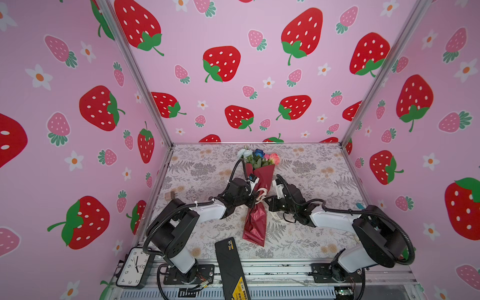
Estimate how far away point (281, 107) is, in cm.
107.3
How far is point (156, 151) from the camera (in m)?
1.080
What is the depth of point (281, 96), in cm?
102.3
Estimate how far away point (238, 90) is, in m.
0.991
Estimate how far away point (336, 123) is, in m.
1.172
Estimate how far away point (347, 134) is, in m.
1.211
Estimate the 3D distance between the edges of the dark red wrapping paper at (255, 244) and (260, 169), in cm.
39.7
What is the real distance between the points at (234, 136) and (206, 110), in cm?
25.6
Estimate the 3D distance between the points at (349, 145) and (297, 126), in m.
0.389
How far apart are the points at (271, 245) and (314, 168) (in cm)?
53.3
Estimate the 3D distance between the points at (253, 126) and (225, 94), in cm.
28.1
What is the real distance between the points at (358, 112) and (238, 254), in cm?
103.0
